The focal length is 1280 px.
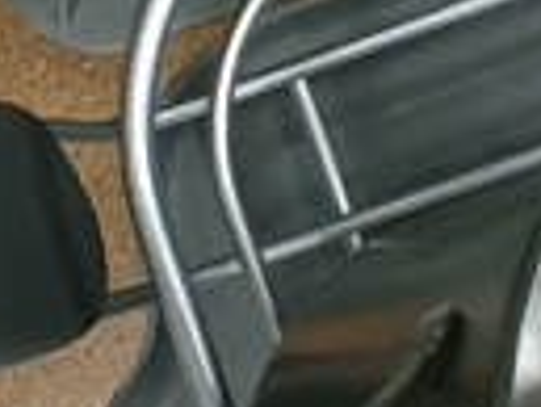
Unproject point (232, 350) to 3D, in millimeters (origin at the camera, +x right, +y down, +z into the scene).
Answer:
(-8, 30, 261)

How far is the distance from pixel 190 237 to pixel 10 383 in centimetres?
9.9

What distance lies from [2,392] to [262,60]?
13.6 centimetres

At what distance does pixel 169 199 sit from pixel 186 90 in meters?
0.030

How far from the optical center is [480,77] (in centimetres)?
25.6

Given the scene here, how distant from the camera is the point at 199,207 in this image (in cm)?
26.9

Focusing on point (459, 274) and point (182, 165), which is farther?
point (182, 165)

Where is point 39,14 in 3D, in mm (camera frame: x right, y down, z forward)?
(-49, -41, 279)

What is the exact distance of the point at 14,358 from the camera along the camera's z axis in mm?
176

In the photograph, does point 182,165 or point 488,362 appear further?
point 182,165

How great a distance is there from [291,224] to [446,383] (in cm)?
13.3

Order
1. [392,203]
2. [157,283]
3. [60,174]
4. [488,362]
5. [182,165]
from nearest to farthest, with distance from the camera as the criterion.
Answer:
[488,362] → [157,283] → [60,174] → [392,203] → [182,165]

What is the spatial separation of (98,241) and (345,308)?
0.194 ft

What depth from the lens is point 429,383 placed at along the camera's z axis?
13.3 centimetres

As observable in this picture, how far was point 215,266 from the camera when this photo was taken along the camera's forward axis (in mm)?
241

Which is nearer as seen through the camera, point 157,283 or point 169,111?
point 157,283

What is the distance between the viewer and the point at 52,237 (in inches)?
7.55

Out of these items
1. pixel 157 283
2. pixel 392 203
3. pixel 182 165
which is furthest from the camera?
pixel 182 165

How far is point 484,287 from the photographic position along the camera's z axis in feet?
0.450

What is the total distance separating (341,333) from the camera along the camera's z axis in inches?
6.11

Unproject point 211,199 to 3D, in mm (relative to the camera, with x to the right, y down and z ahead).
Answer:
(-12, -1, 269)

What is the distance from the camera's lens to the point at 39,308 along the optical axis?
0.183 metres

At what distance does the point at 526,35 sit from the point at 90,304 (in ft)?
0.356
